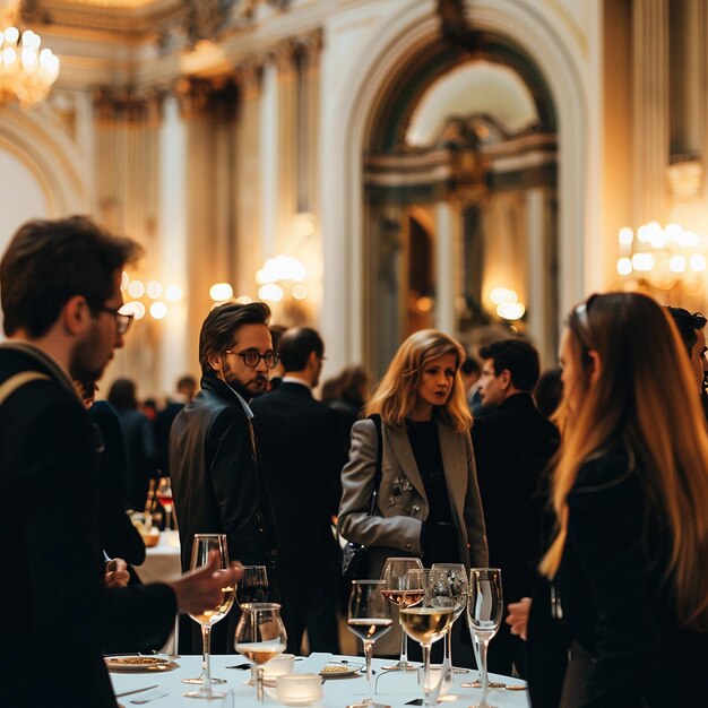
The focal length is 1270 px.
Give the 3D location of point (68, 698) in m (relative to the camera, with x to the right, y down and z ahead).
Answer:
(-0.50, 0.60, 2.22)

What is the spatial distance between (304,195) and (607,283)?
4.87 m

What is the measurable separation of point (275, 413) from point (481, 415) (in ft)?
3.40

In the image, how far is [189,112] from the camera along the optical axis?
16.4 metres

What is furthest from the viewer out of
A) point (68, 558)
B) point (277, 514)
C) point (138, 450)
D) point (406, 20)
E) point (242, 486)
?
point (406, 20)

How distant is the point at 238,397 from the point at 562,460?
6.83 ft

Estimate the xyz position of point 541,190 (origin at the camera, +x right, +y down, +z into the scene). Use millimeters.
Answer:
(1806, -1577, 12227)

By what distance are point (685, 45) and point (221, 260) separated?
7.92m

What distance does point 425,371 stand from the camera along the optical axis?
15.1 feet

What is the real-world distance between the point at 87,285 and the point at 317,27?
39.5ft

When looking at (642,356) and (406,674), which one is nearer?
(642,356)

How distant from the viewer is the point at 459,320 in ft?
42.9

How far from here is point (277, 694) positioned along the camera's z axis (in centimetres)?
281

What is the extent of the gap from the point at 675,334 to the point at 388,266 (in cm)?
1144

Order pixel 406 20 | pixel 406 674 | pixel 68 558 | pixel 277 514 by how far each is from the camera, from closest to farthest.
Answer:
pixel 68 558, pixel 406 674, pixel 277 514, pixel 406 20

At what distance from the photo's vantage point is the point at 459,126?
13.1 metres

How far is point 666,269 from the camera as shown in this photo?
31.2 ft

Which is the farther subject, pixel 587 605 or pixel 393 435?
pixel 393 435

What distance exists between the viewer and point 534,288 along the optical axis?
481 inches

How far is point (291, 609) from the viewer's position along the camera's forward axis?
5645 mm

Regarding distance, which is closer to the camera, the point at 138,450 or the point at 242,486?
the point at 242,486

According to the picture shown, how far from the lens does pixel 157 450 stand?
9727 mm

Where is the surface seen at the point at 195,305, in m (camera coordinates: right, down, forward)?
(-2.04, -0.62, 16.30)
